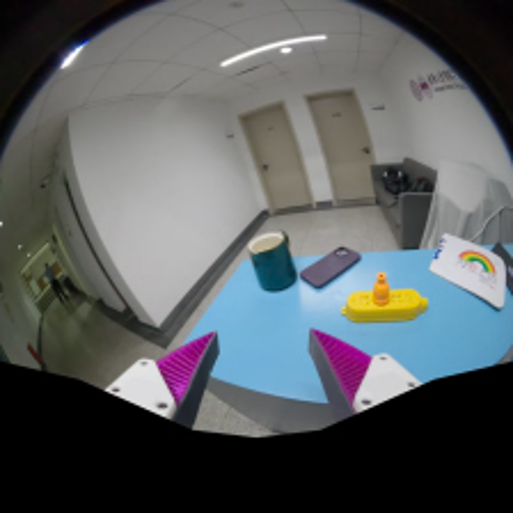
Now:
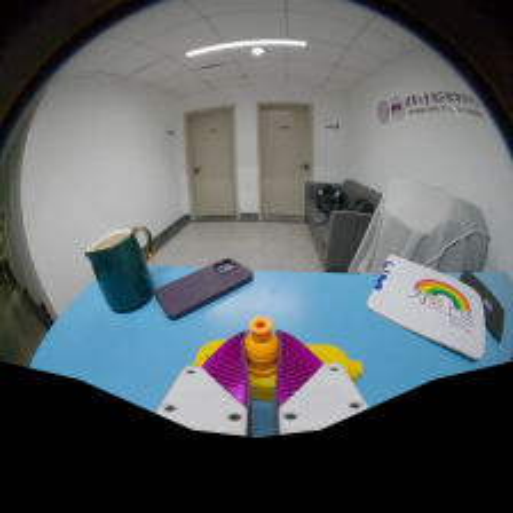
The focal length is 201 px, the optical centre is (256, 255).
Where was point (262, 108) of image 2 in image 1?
[310, 100]
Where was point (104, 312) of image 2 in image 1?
[261, 292]
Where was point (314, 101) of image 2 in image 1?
[355, 86]
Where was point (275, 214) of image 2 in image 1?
[348, 199]
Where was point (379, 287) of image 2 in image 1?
[436, 257]
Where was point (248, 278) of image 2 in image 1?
[358, 258]
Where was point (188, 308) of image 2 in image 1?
[328, 280]
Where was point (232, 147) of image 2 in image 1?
[294, 141]
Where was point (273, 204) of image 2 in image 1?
[345, 190]
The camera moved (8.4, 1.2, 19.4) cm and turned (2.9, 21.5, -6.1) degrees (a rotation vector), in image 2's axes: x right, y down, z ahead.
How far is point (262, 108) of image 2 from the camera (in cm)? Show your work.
Match in image 1: (310, 100)
Lens distortion: too large to triangulate
Depth by eye ≈ 274.5 cm
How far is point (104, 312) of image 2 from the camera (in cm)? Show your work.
Match in image 1: (261, 292)
Lens distortion: too large to triangulate
Depth by eye ≈ 26.1 cm
